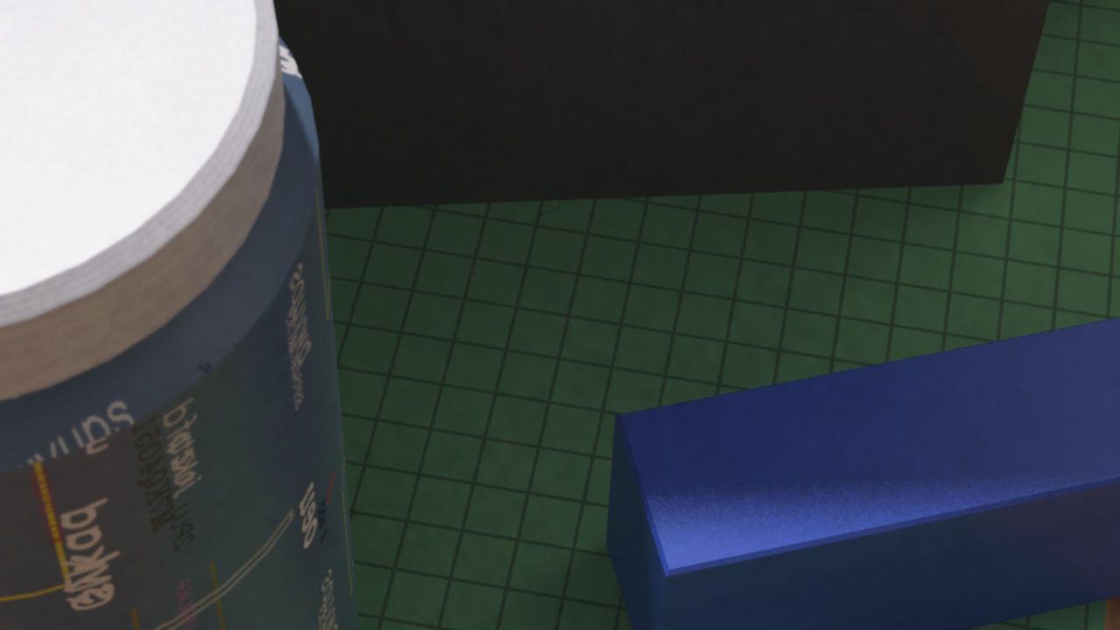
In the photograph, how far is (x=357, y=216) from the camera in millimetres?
419

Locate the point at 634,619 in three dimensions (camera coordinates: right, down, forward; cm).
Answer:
(1.1, 4.4, 37.0)

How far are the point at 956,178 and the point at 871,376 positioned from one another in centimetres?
7.6

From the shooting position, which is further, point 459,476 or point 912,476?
point 459,476

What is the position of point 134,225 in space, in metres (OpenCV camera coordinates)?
(-0.039, -0.008, 0.234)

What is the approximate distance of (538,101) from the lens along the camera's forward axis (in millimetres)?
402

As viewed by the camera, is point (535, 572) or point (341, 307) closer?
point (535, 572)

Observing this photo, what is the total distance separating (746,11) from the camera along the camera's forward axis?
38.8 cm

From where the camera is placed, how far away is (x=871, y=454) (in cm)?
35.2

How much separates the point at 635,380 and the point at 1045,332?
0.225 ft

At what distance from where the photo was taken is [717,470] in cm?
34.9

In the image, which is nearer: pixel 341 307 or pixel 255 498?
pixel 255 498

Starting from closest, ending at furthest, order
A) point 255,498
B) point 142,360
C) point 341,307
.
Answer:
point 142,360 → point 255,498 → point 341,307

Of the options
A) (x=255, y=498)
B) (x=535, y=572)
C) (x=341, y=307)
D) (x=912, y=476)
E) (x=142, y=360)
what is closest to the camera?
(x=142, y=360)

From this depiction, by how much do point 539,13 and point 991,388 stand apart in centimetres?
8.9

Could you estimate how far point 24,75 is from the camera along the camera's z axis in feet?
0.804

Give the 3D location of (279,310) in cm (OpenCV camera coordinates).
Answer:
(-2.8, 0.0, 25.7)

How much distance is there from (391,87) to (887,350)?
0.089 m

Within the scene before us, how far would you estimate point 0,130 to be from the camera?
0.241m

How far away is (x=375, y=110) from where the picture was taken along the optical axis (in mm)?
401

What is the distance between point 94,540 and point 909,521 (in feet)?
0.426

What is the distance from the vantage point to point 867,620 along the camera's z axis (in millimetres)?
365

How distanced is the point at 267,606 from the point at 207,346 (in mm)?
52
